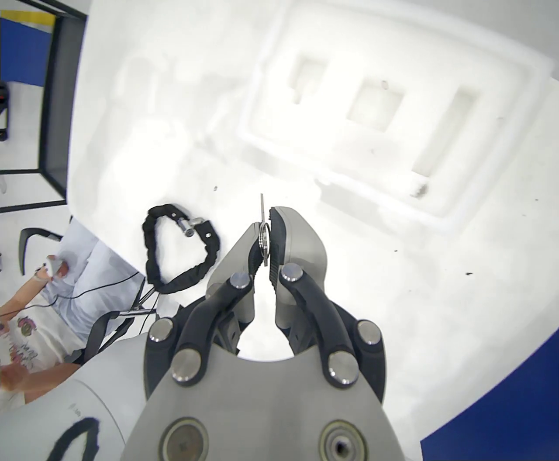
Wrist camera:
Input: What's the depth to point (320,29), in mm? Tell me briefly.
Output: Its depth is about 239 mm.
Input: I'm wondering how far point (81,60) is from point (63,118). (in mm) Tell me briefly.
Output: Estimated: 608 mm.
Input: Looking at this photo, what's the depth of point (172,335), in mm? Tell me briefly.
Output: Maybe 70 mm.
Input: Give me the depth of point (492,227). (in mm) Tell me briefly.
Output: 237 mm or so.
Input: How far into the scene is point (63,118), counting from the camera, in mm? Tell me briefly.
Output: 844 mm, roughly.
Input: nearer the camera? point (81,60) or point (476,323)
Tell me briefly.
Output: Point (476,323), it seems.
